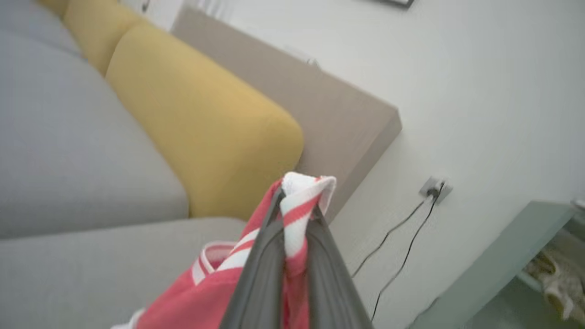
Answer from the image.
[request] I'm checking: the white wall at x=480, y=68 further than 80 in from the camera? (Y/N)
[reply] N
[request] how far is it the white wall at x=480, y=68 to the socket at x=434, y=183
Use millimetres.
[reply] 482 mm
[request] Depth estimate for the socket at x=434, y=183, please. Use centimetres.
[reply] 90.0 cm
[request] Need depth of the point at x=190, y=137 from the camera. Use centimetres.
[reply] 67.7 cm
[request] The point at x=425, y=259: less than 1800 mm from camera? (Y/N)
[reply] Y
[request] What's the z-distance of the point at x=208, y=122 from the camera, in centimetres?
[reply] 65.4 cm
